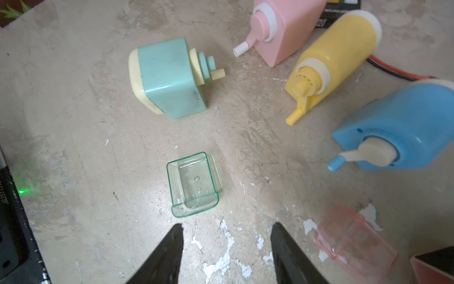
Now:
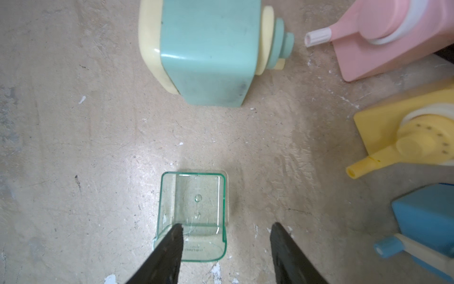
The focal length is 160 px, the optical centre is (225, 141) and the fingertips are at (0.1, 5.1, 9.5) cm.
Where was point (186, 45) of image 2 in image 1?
[156, 82]
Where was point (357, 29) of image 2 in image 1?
[255, 37]
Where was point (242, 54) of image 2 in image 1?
[184, 76]
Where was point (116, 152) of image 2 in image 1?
[135, 168]
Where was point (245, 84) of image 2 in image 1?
[195, 91]
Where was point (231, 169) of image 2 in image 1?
[213, 151]
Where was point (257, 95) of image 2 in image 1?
[217, 98]
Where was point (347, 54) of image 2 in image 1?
[263, 51]
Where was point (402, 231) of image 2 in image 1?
[345, 150]
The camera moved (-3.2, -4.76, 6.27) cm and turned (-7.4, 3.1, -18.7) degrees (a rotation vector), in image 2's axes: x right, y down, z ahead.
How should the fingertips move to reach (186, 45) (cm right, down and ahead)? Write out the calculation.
Same point in image 1: (156, 82)
Lens distortion: small, but non-square pixels can throw off triangulation
Depth by eye ≈ 8.0 cm
Right of the camera ≈ -1.9 cm
Down from the camera ≈ -4.5 cm
Offset = (right, down, depth) - fingertips = (-1.9, -4.5, 8.0) - (0.1, 5.1, 9.5) = (-2.0, -9.6, -1.5) cm
Between the fingers? no
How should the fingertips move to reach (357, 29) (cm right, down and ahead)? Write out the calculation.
Same point in image 1: (255, 37)
Lens distortion: small
With the camera's turn undone = (255, 37) rotated by (7.4, -3.1, 18.7) degrees = (286, 23)
Shift in x = 286 - 357 = -71 px
Pixels from centre = 286 - 225 = 61 px
Depth = (focal length × move right - pixels from centre × move ahead) / shift = (160 × (-3.2) - 61 × 6.27) / (-71) = (-512 - 382.47) / (-71) = -894.47 / (-71) = 12.6 cm
Right of the camera ≈ 10.4 cm
Down from the camera ≈ -8.3 cm
Offset = (right, down, depth) - fingertips = (10.4, -8.3, 12.6) - (0.1, 5.1, 9.5) = (10.3, -13.4, 3.1) cm
Between the fingers? no
